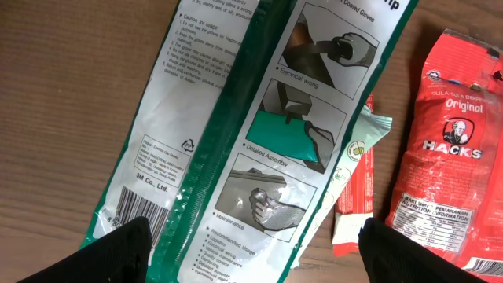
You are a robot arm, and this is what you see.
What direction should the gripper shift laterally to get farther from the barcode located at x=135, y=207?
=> right
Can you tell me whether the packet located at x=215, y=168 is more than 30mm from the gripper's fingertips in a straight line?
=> yes
